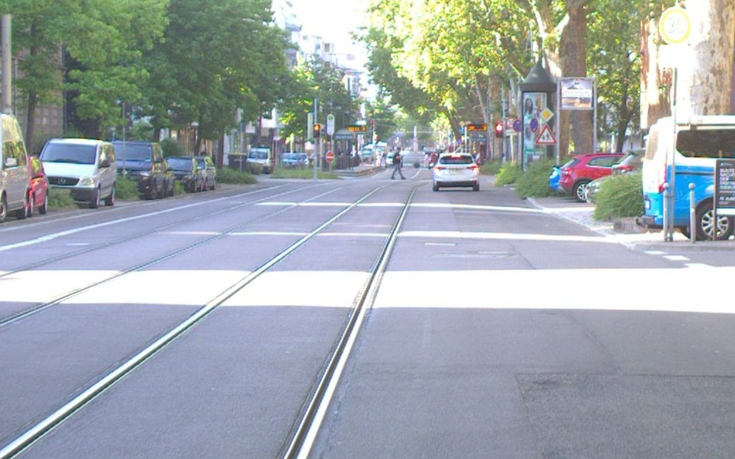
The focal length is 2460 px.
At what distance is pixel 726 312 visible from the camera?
22315mm

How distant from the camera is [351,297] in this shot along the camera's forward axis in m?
24.8

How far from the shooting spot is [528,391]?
1541cm

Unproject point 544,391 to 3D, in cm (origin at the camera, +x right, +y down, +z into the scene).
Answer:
(112, 101, 1553)

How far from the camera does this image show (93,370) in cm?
1690

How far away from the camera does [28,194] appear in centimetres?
5427

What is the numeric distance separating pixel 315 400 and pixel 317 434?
5.34 feet

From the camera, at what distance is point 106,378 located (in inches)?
639

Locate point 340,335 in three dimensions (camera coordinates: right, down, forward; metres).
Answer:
(-0.21, 0.84, 19.84)

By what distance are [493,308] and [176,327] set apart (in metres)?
3.62

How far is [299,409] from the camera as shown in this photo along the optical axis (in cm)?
1442

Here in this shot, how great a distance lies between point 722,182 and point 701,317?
60.7 feet

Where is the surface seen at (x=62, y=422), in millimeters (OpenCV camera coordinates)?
(-1695, 1064, 13821)

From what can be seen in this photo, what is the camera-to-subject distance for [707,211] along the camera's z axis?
131 ft

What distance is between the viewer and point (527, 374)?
54.0 ft
